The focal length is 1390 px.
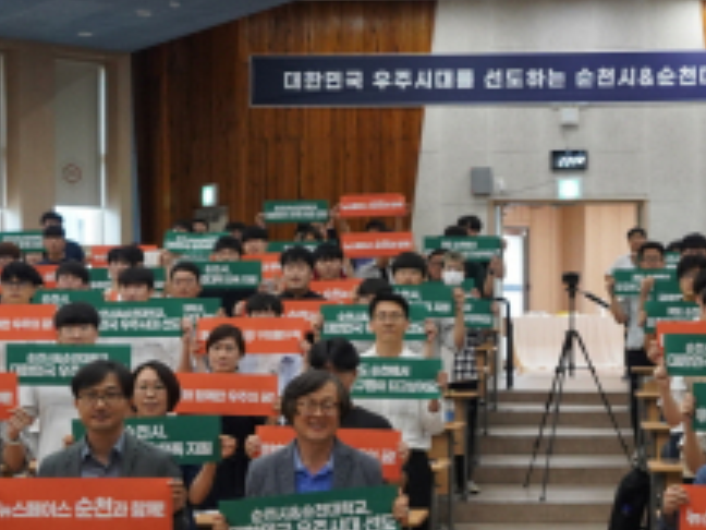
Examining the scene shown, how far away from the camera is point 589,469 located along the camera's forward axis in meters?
8.31

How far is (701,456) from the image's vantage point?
5252 mm

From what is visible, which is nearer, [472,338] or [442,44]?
[472,338]

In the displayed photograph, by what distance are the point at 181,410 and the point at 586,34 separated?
11378mm

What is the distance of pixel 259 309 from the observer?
743cm

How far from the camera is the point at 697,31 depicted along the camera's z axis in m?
16.1

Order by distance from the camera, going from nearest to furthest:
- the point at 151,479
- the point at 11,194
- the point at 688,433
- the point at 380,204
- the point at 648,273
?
the point at 151,479
the point at 688,433
the point at 648,273
the point at 380,204
the point at 11,194

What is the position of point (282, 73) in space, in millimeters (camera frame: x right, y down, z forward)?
(-674, -1904, 14350)

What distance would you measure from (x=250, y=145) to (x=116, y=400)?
41.3 ft

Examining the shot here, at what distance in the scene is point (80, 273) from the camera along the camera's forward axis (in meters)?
9.17

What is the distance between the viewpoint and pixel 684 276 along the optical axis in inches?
314

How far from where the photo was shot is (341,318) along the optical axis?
701 centimetres

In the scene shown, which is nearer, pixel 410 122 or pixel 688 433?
pixel 688 433

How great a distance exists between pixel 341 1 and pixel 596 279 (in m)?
4.59

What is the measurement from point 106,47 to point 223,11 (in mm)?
2838

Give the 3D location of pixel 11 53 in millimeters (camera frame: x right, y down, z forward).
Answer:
(-3770, -2329, 16394)

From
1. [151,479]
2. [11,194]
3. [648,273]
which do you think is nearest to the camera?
[151,479]

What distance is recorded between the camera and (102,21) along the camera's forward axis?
15.2 meters

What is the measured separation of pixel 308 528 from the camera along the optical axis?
4.18m

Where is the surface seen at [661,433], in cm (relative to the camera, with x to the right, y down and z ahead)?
(175, 95, 771)

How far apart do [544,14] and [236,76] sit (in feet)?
12.3

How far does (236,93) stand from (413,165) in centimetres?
228

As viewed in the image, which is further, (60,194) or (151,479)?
(60,194)
